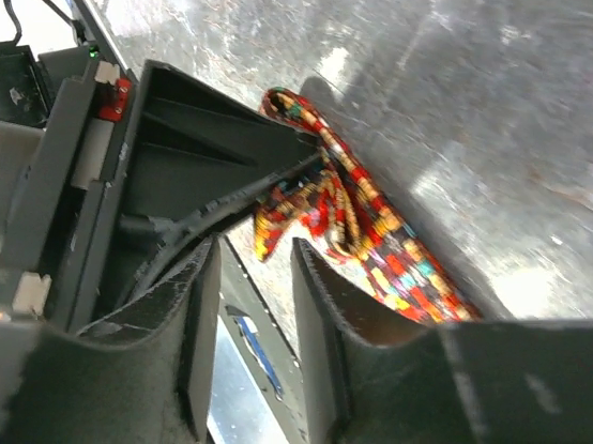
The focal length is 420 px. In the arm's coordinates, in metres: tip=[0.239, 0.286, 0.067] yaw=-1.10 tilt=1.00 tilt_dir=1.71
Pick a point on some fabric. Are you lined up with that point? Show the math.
Fabric: pixel (351, 222)
Going straight down, the gripper lands at: (353, 202)
Gap right in the image ~ 0.003 m
Gap up in the image ~ -0.007 m
Image right, in the arm's axes = (cos(yaw), sin(yaw)) = (cos(-1.10), sin(-1.10)) = (0.454, -0.891)
Image up, in the arm's axes = (-sin(yaw), cos(yaw)) = (0.891, 0.454)
Move = gap right * image right + gap up * image up = 0.003 * (0.454, -0.891) + (-0.007) * (0.891, 0.454) = (-0.005, -0.006) m
Goal = tip + move = (0.239, 0.286) + (-0.005, -0.006) = (0.234, 0.280) m
Distance to move = sqrt((-0.005)**2 + (-0.006)**2) = 0.008 m
Lined up (within 0.02 m)? 0.008 < 0.02, so yes
